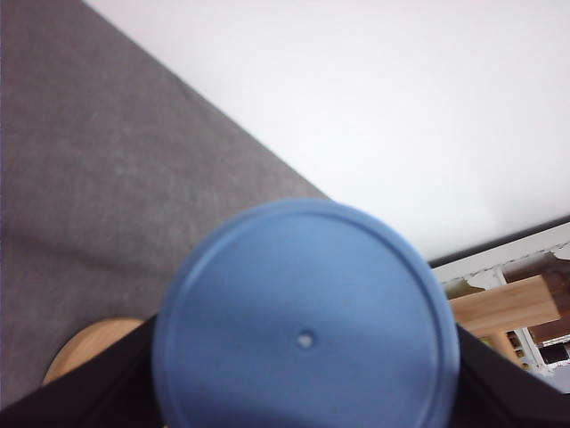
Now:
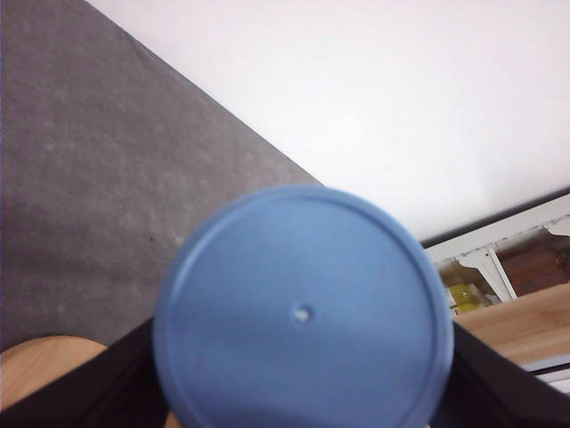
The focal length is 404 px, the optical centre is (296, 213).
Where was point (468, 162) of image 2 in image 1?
[473, 188]
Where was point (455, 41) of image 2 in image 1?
[456, 85]
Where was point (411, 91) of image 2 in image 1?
[417, 125]
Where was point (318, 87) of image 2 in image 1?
[334, 120]
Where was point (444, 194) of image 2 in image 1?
[452, 217]
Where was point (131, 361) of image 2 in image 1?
on the gripper
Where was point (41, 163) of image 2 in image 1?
[114, 185]
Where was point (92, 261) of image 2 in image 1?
[147, 262]
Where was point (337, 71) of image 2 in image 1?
[351, 108]
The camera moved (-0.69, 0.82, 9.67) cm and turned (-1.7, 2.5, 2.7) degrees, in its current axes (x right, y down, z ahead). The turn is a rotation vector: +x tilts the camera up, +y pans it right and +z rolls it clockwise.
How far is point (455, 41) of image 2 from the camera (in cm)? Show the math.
Match in image 1: (456, 85)
Lens distortion: small
Without the rotation = (456, 85) rotated by (1.7, -2.5, -2.7) degrees = (431, 67)
Disparity in y = 67 − 41 = 26 px
Pixels from centre = 67 − 213 = -146 px
Depth = (focal length × move down − pixels from centre × move ahead) ÷ disparity = (404 × 0.82 − (-146) × 9.67) ÷ 26 = (331.28 − (-1411.82)) ÷ 26 = 1743.1 ÷ 26 = 67.0 cm
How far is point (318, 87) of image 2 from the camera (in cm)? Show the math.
Match in image 1: (334, 120)
Lens distortion: small
Without the rotation = (334, 120) rotated by (1.7, -2.5, -2.7) degrees = (312, 106)
Disparity in y = 106 − 87 = 19 px
Pixels from centre = 106 − 213 = -107 px
Depth = (focal length × move down − pixels from centre × move ahead) ÷ disparity = (404 × 0.82 − (-107) × 9.67) ÷ 19 = (331.28 − (-1034.69)) ÷ 19 = 1365.97 ÷ 19 = 71.9 cm
